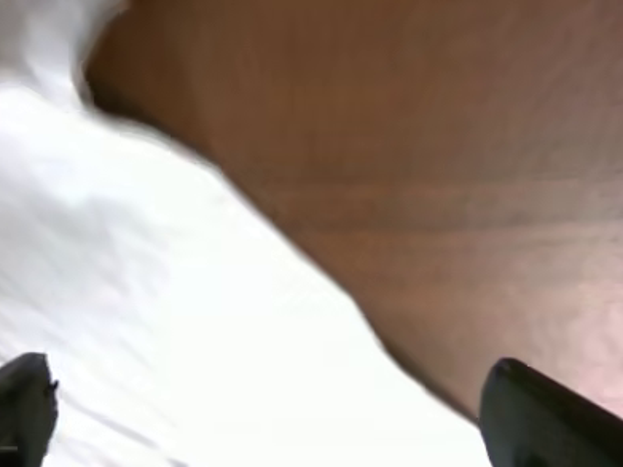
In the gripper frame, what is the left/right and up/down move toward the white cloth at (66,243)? left 98 mm, down 55 mm
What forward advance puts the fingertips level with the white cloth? 144 mm
